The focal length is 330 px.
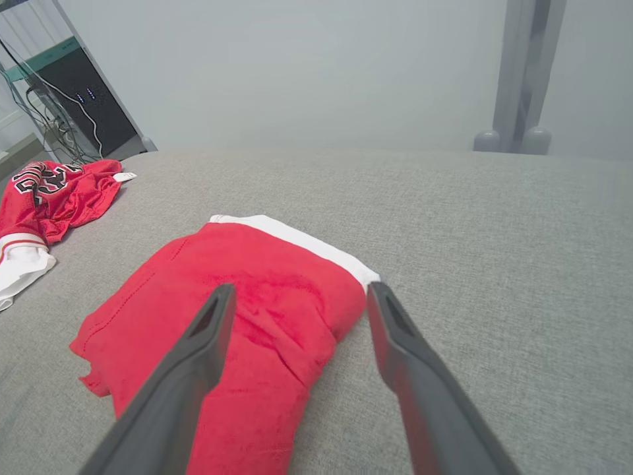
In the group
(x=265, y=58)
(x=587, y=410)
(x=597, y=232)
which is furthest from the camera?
(x=265, y=58)

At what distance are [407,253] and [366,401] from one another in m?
0.11

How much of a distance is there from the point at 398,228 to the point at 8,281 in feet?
1.39

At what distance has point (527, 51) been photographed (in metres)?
0.49

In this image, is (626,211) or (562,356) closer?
(562,356)

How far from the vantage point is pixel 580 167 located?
0.919ft

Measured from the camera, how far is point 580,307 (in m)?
0.18

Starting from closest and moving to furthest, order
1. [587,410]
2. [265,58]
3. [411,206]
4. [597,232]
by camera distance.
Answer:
[587,410], [597,232], [411,206], [265,58]

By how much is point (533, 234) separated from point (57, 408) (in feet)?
1.22

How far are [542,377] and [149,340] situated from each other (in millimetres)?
215

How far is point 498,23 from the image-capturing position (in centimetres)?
47.7

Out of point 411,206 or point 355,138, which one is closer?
point 411,206

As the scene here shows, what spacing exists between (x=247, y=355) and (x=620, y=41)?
0.60 metres

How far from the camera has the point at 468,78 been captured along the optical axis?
541 mm

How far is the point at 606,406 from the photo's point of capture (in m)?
0.14

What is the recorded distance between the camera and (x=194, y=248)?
0.760ft

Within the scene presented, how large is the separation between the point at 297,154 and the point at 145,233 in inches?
8.02

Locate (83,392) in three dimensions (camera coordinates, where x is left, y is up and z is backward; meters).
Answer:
(0.178, -0.118, -0.224)

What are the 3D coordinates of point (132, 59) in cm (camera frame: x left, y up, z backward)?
(46.9, 45.2, -81.9)

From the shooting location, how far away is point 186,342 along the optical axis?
78 millimetres

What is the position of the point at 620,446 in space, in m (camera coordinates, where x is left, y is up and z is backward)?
(-0.131, -0.089, -0.133)

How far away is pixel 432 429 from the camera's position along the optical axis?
6.0cm

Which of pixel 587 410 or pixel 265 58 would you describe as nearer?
pixel 587 410
